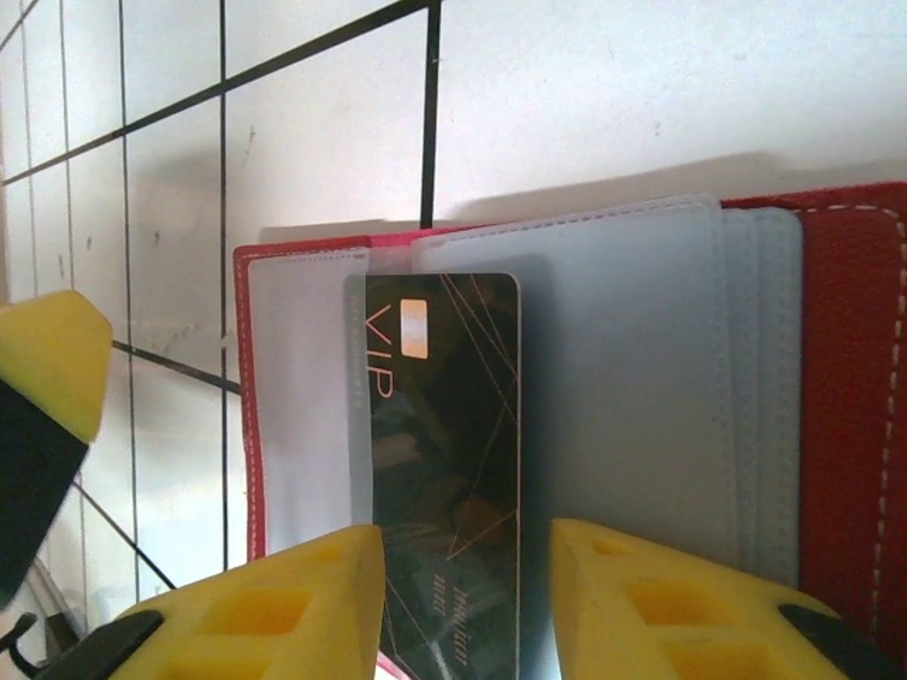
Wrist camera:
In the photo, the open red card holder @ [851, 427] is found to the right of the gripper.
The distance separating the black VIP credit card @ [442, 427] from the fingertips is 2 cm.
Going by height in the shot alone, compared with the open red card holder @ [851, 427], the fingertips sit lower.
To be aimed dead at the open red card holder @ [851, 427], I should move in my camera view up.
